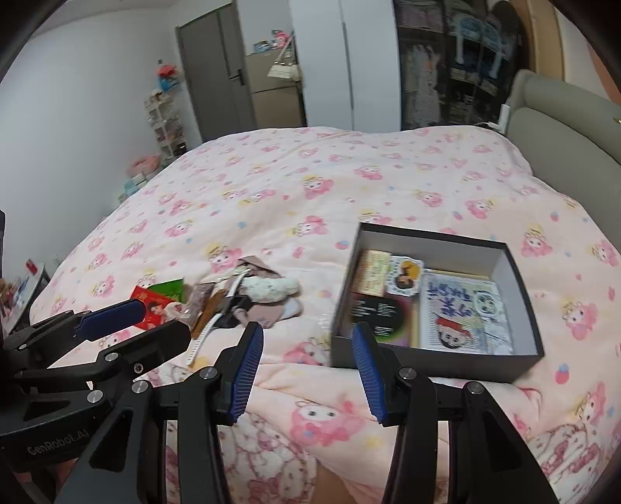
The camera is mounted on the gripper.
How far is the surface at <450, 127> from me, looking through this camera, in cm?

That's 86.9 centimetres.

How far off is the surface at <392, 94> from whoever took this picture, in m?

About 1.392 metres from the camera.

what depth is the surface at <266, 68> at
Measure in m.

The surface at <266, 68> sits about 1.477 metres away.

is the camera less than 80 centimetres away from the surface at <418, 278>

yep

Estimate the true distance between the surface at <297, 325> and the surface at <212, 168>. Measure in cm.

About 84.7 centimetres, straight-line.

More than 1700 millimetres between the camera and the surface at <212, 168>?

nope

